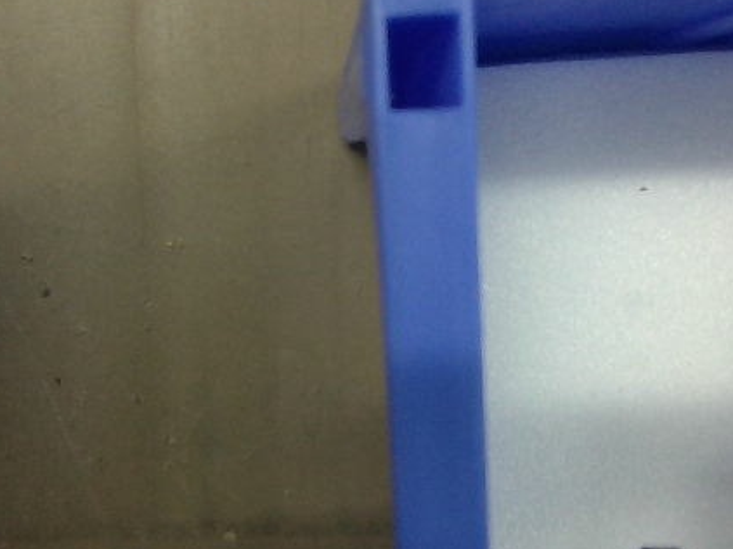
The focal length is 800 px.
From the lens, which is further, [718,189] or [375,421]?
[375,421]

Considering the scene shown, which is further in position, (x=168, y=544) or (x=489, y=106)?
(x=168, y=544)

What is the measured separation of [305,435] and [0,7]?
0.479 ft

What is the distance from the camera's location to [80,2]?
0.213 meters

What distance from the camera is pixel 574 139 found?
8.06 inches

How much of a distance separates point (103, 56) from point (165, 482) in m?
0.124

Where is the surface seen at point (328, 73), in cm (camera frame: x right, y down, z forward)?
(-1.0, -5.5, 22.0)

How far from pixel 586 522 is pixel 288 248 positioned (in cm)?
11.2

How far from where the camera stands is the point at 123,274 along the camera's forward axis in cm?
22.5

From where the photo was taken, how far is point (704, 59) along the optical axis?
0.206m

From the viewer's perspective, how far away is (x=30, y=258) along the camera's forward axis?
0.223 m

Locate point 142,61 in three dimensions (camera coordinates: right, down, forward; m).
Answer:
(-0.061, -0.058, 0.216)

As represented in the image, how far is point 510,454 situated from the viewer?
21.6 centimetres

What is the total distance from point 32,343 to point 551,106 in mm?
157

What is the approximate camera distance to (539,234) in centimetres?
20.7

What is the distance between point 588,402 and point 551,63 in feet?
0.291

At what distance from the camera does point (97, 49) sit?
21.5 cm

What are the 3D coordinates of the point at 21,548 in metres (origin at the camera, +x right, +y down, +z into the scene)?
(-0.104, 0.083, 0.236)

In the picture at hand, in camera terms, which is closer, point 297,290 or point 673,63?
point 673,63

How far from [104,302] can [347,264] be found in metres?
0.070

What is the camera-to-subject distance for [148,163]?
22.1 cm
